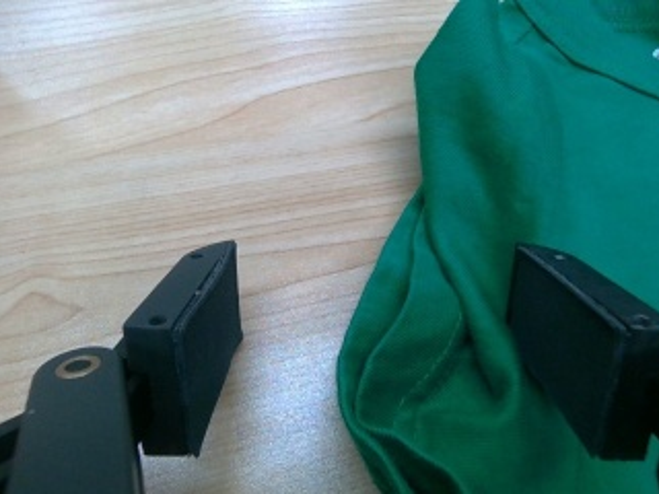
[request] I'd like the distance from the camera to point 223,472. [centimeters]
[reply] Depth: 9.2 centimeters.
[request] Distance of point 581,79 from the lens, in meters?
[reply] Depth: 0.149 meters.
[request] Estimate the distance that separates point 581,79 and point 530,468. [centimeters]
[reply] Estimated: 12.9 centimeters.
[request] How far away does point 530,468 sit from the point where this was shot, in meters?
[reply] 0.080 meters from the camera.
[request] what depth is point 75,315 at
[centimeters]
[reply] 10.8 centimeters, roughly.
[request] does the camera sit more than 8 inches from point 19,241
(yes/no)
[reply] no
